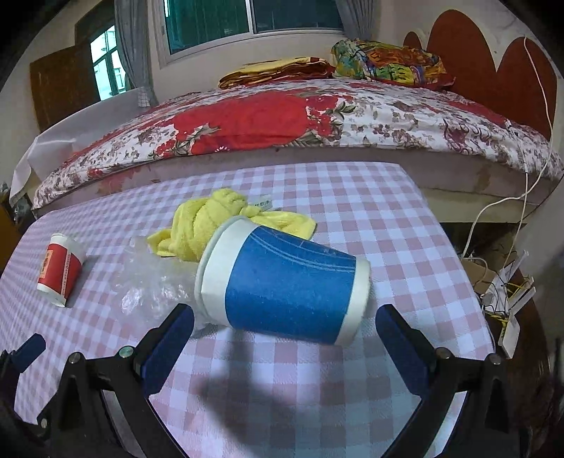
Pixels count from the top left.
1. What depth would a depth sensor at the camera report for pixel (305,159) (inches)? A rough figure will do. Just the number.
13
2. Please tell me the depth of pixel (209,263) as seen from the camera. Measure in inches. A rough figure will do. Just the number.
4
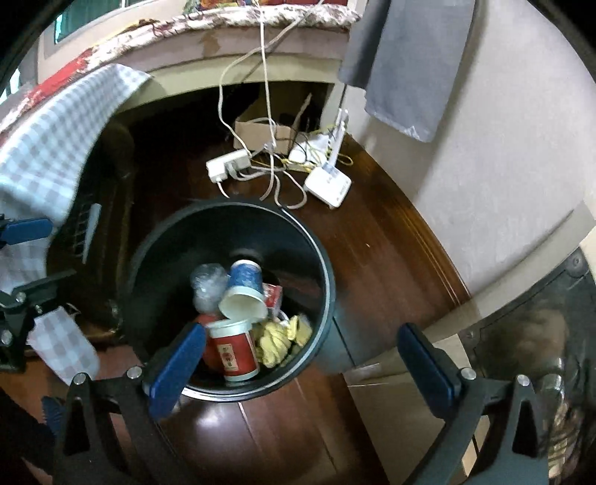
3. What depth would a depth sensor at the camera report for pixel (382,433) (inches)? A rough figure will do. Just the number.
10
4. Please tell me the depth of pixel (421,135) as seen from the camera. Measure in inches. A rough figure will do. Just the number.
12
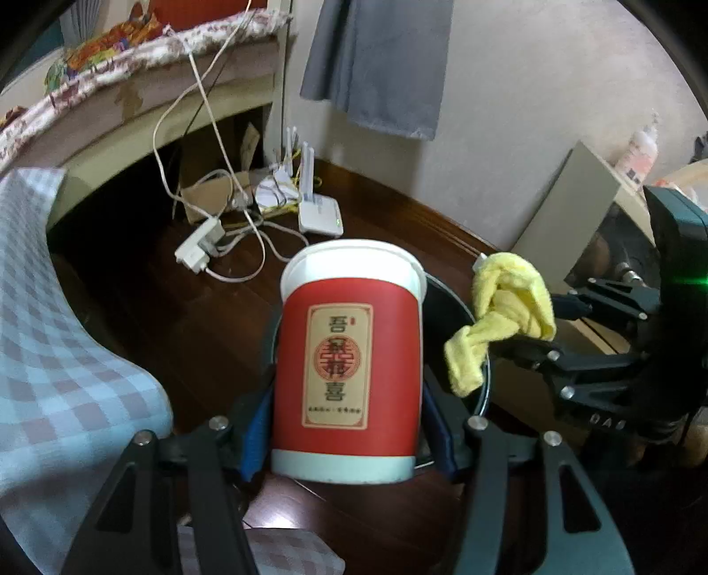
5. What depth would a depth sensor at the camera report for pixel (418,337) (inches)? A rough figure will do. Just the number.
4
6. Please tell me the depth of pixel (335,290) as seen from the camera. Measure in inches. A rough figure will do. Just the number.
4
